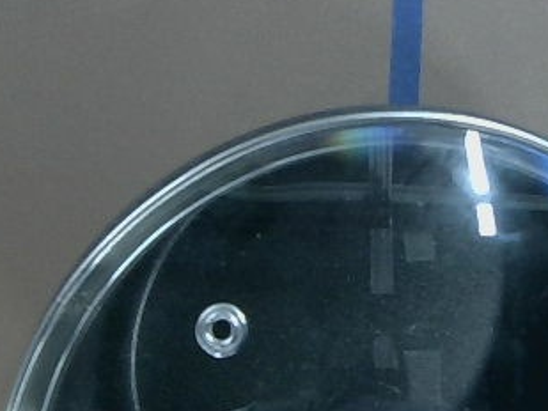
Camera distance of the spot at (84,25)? 26.4 cm
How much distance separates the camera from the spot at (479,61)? 26.3 cm
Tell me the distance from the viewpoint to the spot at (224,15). 26.2 cm
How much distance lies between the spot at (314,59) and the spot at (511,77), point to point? 6.5 cm
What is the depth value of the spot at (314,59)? 26.4 cm
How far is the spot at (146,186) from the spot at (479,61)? 11.5 cm
